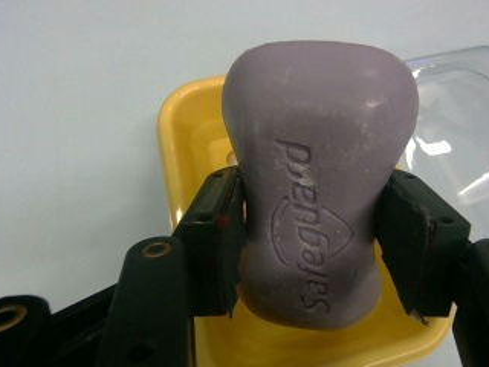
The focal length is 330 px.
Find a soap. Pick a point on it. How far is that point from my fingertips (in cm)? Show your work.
Where the fingertips would meet: at (308, 205), depth ≈ 11.4 cm
Soap: at (321, 97), depth ≈ 7.5 cm
Ahead = object depth - fingertip depth = 7.5 - 11.4 = -3.9 cm
Right of the fingertips ≈ 0.0 cm
Down from the fingertips ≈ -2.7 cm
Distance = sqrt(ahead^2 + right^2 + down^2) = sqrt((-3.9)^2 + 0.0^2 + (-2.7)^2) = 4.7 cm
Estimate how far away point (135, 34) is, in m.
0.204
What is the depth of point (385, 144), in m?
0.080
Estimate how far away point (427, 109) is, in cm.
18.7
